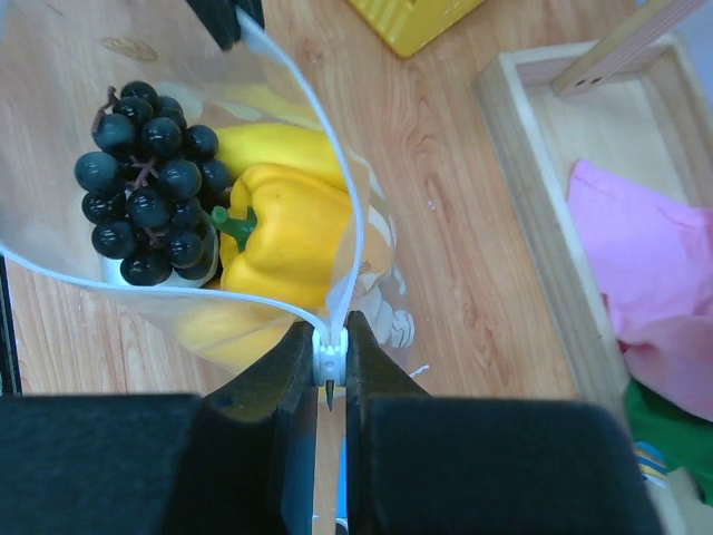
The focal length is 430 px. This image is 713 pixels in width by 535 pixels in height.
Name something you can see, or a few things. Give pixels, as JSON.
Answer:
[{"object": "zipper", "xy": [329, 359]}]

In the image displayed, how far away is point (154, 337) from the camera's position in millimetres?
333

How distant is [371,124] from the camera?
416 millimetres

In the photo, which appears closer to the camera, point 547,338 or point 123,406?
point 123,406

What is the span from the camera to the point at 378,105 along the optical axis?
422 mm

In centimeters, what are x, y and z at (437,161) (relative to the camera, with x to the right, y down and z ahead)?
(8.3, -10.2, 42.5)

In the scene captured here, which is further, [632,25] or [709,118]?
[709,118]

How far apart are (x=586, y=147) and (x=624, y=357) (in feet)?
0.752

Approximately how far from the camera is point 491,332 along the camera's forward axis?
40.3 centimetres

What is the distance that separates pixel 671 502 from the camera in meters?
0.353

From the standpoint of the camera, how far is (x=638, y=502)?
2.9cm

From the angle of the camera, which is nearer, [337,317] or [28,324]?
[337,317]

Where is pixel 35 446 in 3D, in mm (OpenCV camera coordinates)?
(-23, 13, 31)

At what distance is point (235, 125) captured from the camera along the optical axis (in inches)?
9.10

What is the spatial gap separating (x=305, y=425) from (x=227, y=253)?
0.484 ft

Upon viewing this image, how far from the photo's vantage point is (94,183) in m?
0.180

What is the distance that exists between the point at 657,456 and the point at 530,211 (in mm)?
222

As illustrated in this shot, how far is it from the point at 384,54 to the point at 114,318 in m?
0.349
